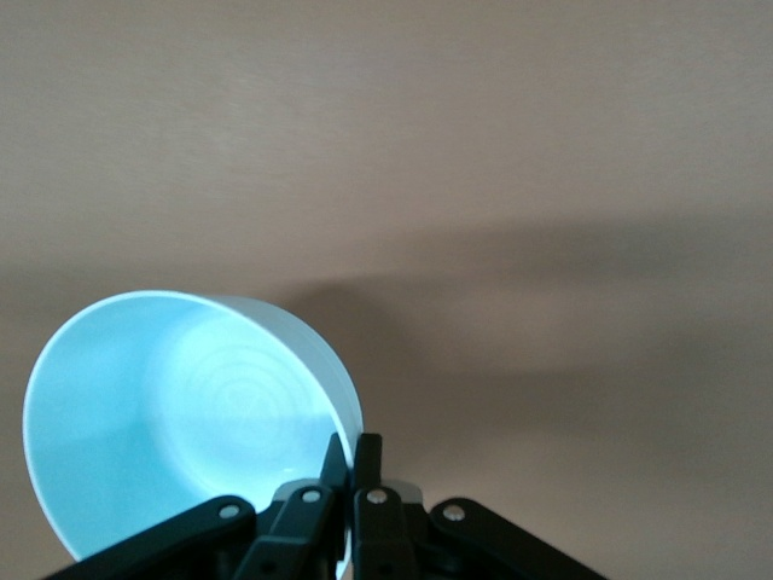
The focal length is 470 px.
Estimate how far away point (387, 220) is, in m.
0.225
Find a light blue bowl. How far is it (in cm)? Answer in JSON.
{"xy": [170, 401], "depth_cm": 18.6}
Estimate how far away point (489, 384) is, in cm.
23.6
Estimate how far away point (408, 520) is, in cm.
11.1
